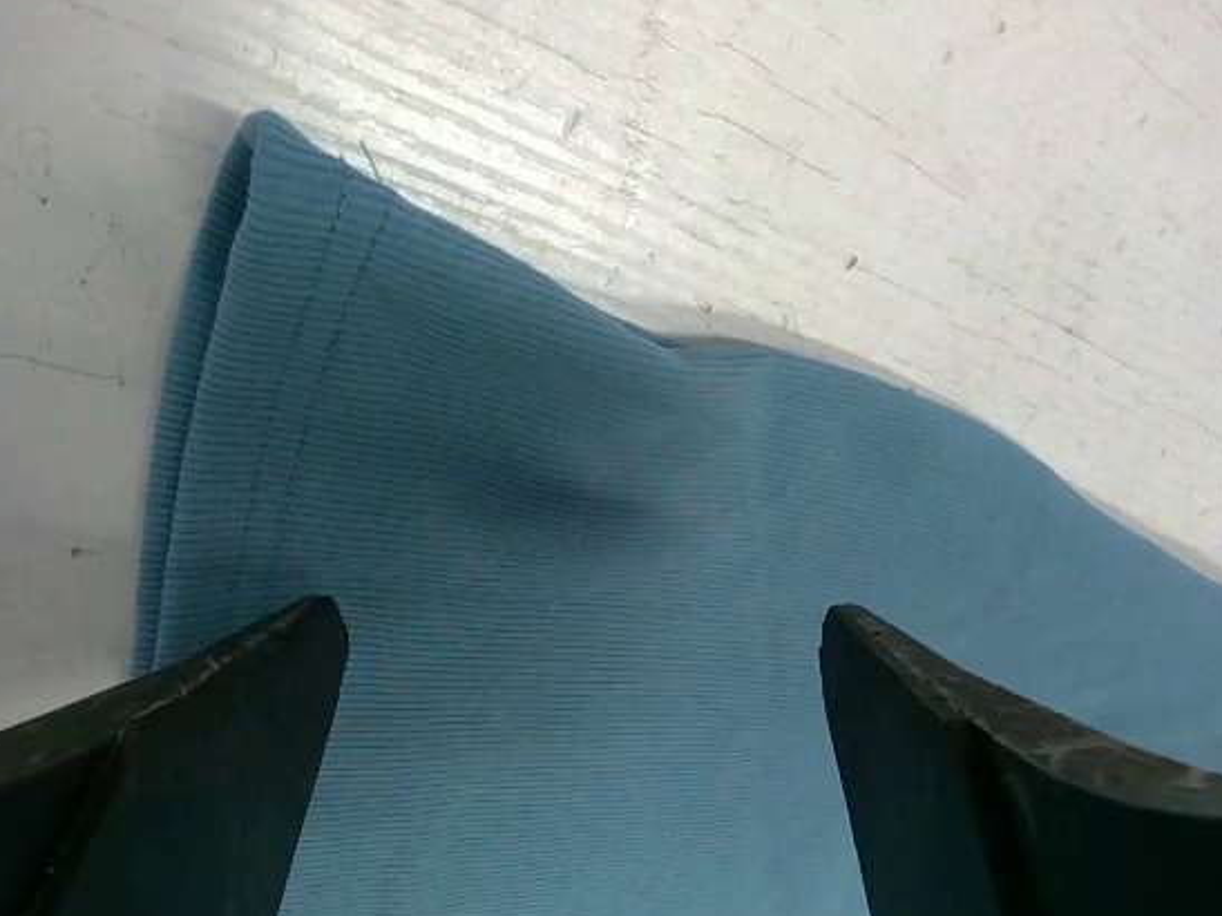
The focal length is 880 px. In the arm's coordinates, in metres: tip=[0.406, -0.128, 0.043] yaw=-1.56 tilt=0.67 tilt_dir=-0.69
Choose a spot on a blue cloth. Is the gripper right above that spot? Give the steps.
Blue cloth: pixel (584, 528)
Where the gripper would land: (521, 565)
Offset right in the picture ≈ 0.013 m
Offset up in the picture ≈ 0.005 m
Picture right, in the arm's axes = (cos(yaw), sin(yaw)) = (cos(-1.56), sin(-1.56)) = (0.011, -1.000)
Picture up, in the arm's axes = (-sin(yaw), cos(yaw)) = (1.000, 0.011)
Move = offset right × picture right + offset up × picture up = 0.013 × (0.011, -1.000) + 0.005 × (1.000, 0.011) = (0.005, -0.013) m
Target = tip + move = (0.406, -0.128) + (0.005, -0.013) = (0.411, -0.141) m
Length of the move = √(0.005² + (-0.013)²) = 0.014 m
Lined up (within 0.02 m)? 0.014 < 0.02, so yes
